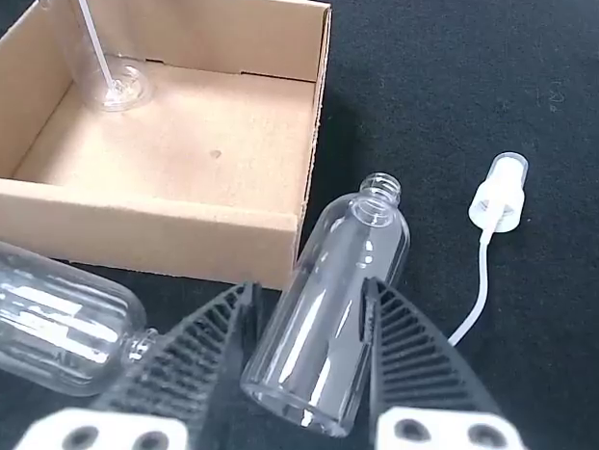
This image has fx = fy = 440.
Input: ok so the open bottle at [344, 252] and pixel [212, 45], which one is further away from the camera in this shot
[A] pixel [212, 45] [B] the open bottle at [344, 252]
Output: A
Input: Could you estimate how far pixel [185, 268] is from the camera?
[A] 4.4 cm [B] 18.7 cm [C] 9.0 cm [D] 2.1 cm
Output: B
Input: How far from the camera would you say pixel [339, 284] is?
[A] 9.9 cm [B] 16.5 cm
Output: B
Input: How much farther away does pixel [543, 255] sit than pixel [149, 228]?
[A] 8.2 cm [B] 5.6 cm [C] 12.1 cm
Output: B
Input: From where this photo was taken, how far away is pixel [362, 211]?
[A] 51.7 cm [B] 36.6 cm [C] 25.9 cm [D] 18.3 cm
Output: D
Input: How far back from the lens is pixel [34, 39]?
[A] 13.3 cm [B] 22.5 cm
Output: B
Input: So how far is pixel [339, 284] from the open bottle at [344, 252]?
Output: 1.4 cm.
